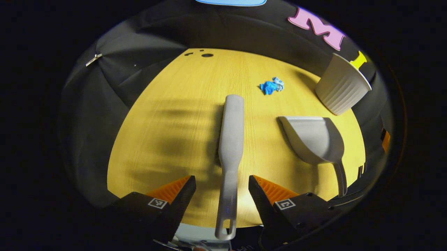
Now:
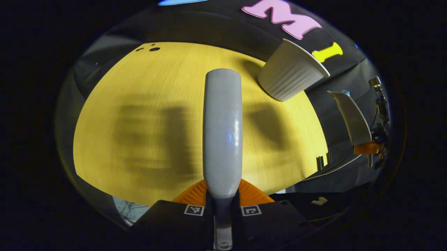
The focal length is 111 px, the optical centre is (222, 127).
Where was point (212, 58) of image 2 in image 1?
[273, 70]
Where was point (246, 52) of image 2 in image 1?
[299, 65]
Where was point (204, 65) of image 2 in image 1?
[269, 76]
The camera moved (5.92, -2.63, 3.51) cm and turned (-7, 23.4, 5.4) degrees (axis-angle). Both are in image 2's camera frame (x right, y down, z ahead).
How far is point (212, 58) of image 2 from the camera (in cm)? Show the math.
Match in image 1: (273, 70)
Lens distortion: too large to triangulate
Depth by eye ≈ 32.8 cm
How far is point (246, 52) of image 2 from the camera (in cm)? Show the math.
Match in image 1: (299, 65)
Lens distortion: too large to triangulate
Depth by eye ≈ 46.9 cm
